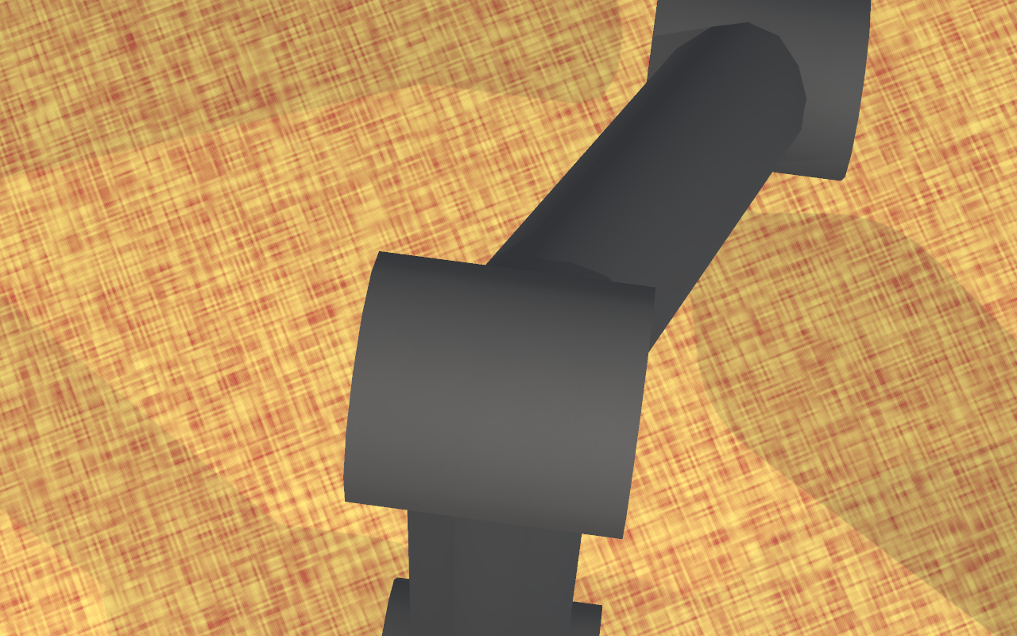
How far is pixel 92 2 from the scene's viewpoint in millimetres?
1102

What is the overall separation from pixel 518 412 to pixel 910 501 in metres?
0.42

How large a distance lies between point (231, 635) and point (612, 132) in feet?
1.06

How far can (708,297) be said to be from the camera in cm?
106.5

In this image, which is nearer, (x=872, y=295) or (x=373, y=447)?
(x=373, y=447)

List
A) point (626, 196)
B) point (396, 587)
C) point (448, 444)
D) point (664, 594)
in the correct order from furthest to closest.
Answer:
point (664, 594) → point (396, 587) → point (626, 196) → point (448, 444)

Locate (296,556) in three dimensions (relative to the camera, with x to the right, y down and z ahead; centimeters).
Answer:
(-8.5, 9.6, 103.5)

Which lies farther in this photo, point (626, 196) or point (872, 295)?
point (872, 295)

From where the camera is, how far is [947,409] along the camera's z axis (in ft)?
3.45

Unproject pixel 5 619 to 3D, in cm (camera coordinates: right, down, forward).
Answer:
(-20.1, 12.1, 102.8)

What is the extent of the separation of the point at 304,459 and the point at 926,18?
1.069ft

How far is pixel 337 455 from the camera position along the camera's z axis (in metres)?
1.05

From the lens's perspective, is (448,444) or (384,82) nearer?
(448,444)

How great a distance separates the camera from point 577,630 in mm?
886

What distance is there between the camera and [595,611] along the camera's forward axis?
0.90 meters

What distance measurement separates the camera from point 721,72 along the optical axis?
84.6 centimetres

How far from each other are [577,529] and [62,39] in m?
0.50

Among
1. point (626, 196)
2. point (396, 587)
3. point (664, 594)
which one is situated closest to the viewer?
point (626, 196)

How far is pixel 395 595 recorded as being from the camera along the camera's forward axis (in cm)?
89.4

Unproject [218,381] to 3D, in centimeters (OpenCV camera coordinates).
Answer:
(-12.0, 2.6, 105.5)

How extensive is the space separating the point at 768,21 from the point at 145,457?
0.33 metres

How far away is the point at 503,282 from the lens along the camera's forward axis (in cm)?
67.1
